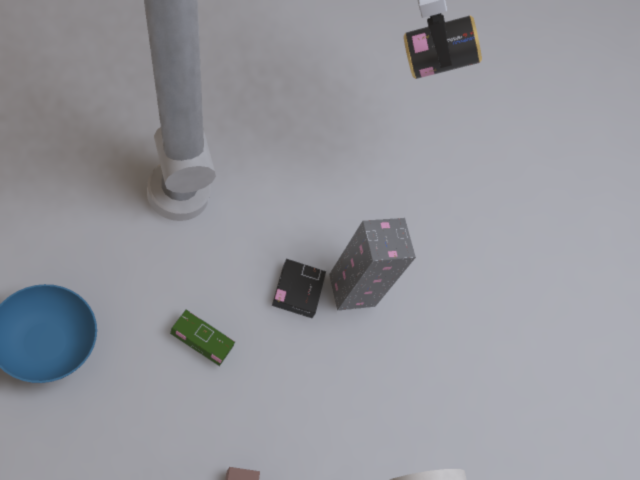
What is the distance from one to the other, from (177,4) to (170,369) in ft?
1.96

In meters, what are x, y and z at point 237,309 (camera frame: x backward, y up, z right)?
(-1.331, -0.119, -0.141)

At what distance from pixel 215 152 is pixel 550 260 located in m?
0.69

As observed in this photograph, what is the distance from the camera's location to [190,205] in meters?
1.36

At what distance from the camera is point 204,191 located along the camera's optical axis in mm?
1378

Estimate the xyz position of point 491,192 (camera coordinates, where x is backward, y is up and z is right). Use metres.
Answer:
(-1.580, 0.097, 0.349)

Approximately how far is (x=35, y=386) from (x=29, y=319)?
0.11 meters

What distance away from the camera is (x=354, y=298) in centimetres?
133.4

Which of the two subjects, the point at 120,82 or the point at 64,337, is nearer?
the point at 64,337

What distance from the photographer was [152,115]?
57.63 inches

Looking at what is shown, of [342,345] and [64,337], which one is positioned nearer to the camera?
[64,337]

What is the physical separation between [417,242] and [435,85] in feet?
1.29

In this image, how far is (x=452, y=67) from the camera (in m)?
1.20

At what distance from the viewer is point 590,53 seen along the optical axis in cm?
184.0

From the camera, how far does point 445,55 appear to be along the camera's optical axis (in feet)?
3.81

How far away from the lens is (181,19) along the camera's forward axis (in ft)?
3.10

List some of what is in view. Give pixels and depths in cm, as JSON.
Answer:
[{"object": "box", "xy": [299, 288], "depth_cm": 134.8}]

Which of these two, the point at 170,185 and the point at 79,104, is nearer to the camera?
the point at 170,185
